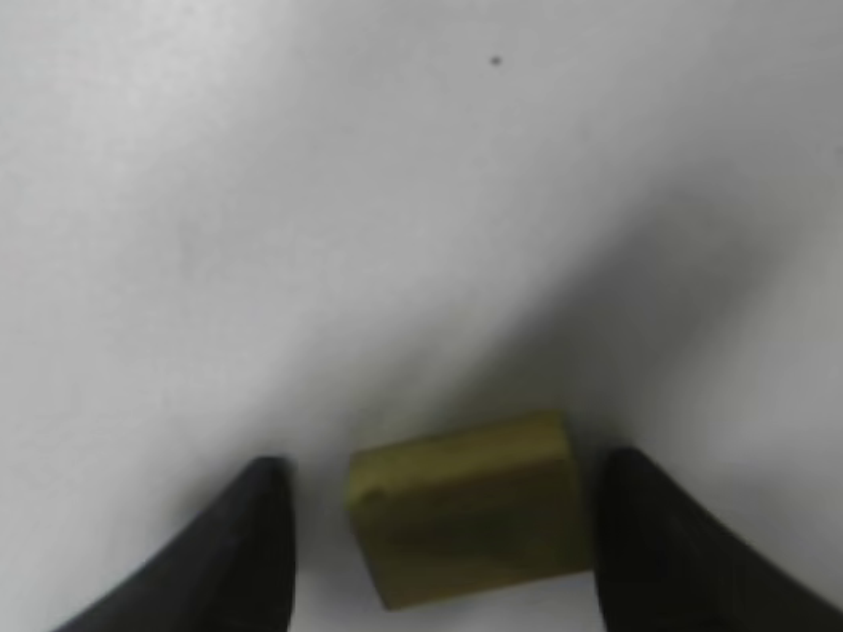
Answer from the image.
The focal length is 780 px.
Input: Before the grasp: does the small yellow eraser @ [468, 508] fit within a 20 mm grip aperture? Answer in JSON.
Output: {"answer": false}
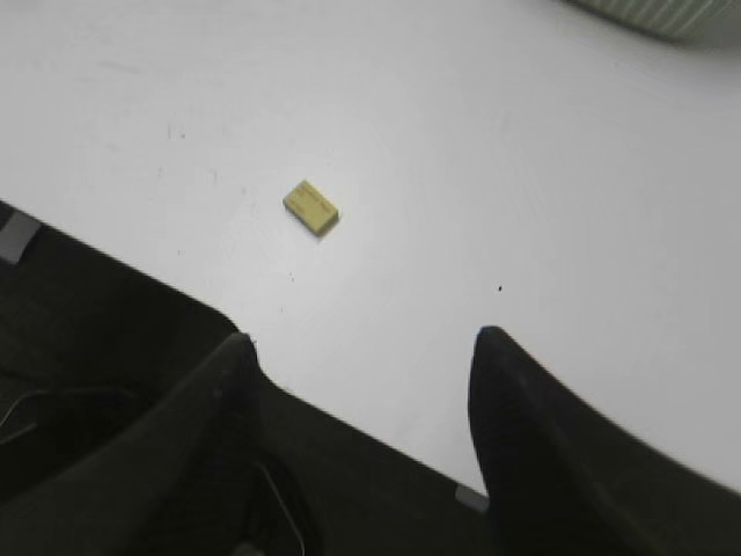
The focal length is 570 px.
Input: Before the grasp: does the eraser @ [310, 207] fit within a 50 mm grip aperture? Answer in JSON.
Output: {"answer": true}
